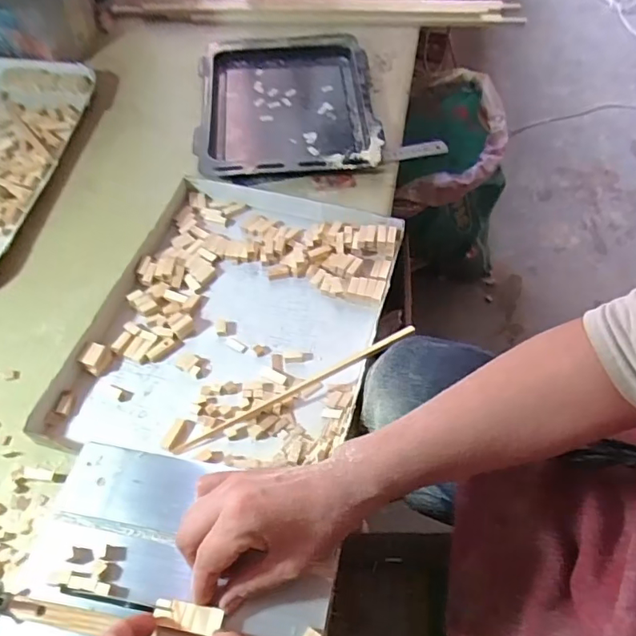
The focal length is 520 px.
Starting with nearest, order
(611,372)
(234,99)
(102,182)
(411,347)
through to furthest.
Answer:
(611,372) < (411,347) < (102,182) < (234,99)

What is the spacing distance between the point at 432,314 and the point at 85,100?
0.96 metres

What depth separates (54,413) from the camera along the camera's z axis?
533 mm

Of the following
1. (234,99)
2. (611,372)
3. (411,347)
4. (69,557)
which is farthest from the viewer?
(234,99)

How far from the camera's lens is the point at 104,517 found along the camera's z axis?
0.40m

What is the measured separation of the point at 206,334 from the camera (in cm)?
60.3

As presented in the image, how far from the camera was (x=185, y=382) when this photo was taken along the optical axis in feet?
1.85

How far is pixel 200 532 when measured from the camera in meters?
0.34

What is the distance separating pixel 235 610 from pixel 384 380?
9.01 inches

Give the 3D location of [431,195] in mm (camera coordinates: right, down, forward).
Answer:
(228, -242, 1079)

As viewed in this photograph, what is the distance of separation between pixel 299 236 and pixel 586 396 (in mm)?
428

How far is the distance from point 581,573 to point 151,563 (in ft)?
1.10

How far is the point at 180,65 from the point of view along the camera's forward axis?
37.07 inches

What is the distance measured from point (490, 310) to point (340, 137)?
0.86 metres

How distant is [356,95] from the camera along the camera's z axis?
34.62 inches

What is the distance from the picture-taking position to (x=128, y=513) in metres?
0.40

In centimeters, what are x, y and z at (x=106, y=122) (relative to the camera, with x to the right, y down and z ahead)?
(-32.8, -29.9, 85.7)

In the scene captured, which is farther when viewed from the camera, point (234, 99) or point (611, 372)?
point (234, 99)

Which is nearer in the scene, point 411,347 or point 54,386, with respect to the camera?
point 411,347

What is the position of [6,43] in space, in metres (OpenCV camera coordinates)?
(-0.504, -0.438, 0.907)

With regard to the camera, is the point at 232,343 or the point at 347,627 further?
the point at 347,627

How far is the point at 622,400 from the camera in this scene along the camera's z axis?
1.097 ft

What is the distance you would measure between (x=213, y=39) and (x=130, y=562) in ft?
3.02
